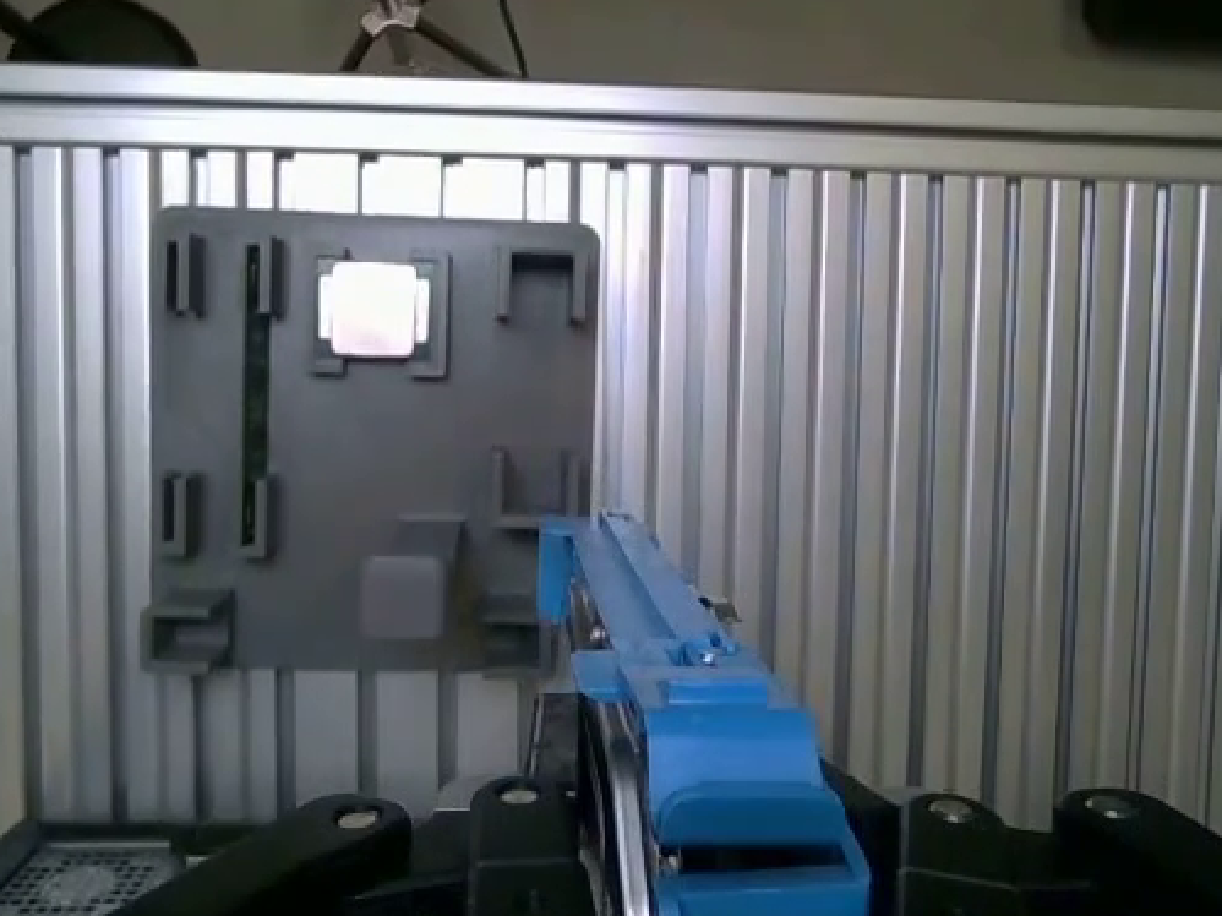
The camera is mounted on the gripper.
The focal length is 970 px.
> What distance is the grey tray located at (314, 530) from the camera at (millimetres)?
451 millimetres.
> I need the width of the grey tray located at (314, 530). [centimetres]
20.3 centimetres.
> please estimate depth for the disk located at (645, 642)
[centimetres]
16.6 centimetres.
